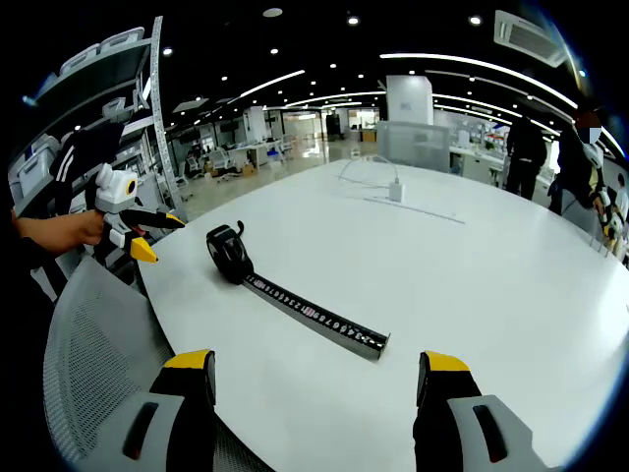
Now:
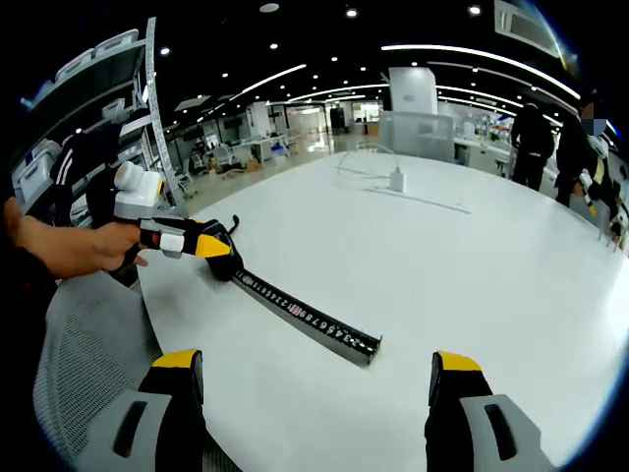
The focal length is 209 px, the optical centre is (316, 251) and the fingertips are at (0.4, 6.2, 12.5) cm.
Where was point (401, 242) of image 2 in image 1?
[402, 250]
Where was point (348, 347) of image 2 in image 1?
[360, 344]
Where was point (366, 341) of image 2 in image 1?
[376, 338]
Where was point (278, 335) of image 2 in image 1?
[290, 335]
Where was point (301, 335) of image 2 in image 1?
[314, 334]
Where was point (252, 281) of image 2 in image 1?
[263, 285]
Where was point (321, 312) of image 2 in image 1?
[333, 313]
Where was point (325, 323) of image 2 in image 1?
[338, 323]
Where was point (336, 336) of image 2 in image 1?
[348, 335]
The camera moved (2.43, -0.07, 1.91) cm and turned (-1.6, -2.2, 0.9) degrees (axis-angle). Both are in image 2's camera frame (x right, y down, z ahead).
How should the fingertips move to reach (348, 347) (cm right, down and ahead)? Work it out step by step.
Match in image 1: (360, 344)
Lens distortion: too large to triangulate
Depth by eye ≈ 18.6 cm
Right of the camera ≈ 3.1 cm
Down from the camera ≈ 9.3 cm
From the fingertips = (right, down, depth) - fingertips = (3.1, 9.3, 18.6) - (0.4, 6.2, 12.5) = (2.7, 3.1, 6.1) cm
Would the fingertips close on that exact spot? no
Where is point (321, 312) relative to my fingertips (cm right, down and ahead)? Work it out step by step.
Match in image 1: (333, 313)
Lens distortion: small
Corrected for the turn = (333, 313) rotated by (1.6, 2.2, -0.9) degrees = (342, 307)
Disparity in x = 342 - 321 = 21 px
Pixels from centre = 342 - 316 = 26 px
Depth = (focal length × move right - pixels from centre × move ahead) / disparity = (209 × 2.43 - 26 × 1.91) / 21 = (507.87 - 49.66) / 21 = 458.21 / 21 = 21.8 cm
Right of the camera = (x - centre x) × depth / focal length = (321 - 316) × 21.8 / 209 = 0.5 cm
Down from the camera = (y - centre y) × depth / focal length = (312 - 251) × 21.8 / 209 = 6.4 cm
From the fingertips = (right, down, depth) - fingertips = (0.5, 6.4, 21.8) - (0.4, 6.2, 12.5) = (0.1, 0.2, 9.3) cm
Would the fingertips close on that exact spot? no
